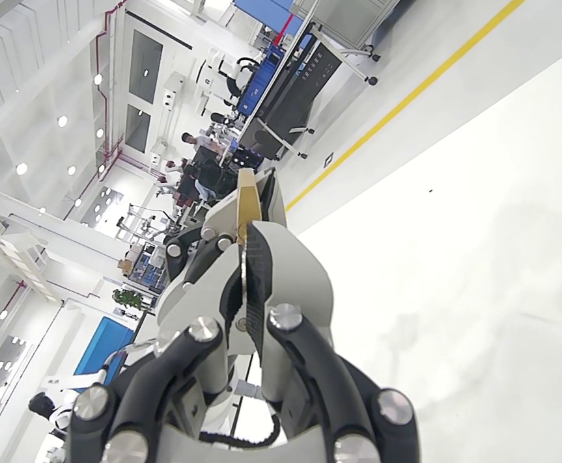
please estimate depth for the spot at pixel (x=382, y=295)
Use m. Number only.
0.410
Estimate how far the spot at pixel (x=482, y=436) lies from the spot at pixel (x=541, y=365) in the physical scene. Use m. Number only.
0.068
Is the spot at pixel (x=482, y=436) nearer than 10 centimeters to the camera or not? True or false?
False
